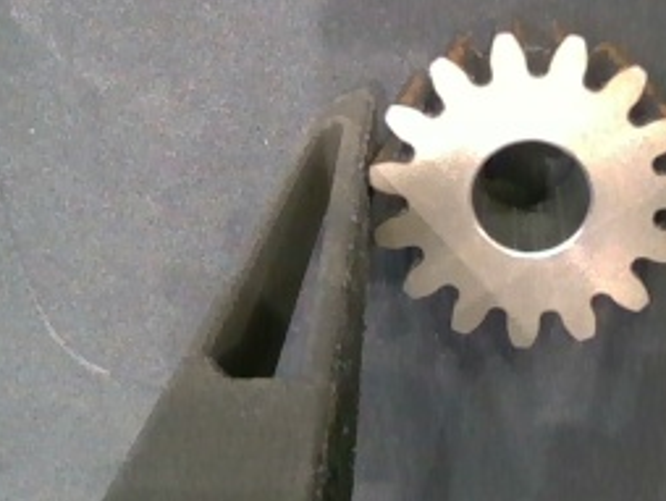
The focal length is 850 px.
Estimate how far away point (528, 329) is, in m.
0.12
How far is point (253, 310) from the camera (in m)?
0.09
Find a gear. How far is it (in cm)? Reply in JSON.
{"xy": [533, 190], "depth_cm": 12.5}
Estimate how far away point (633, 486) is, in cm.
14.7
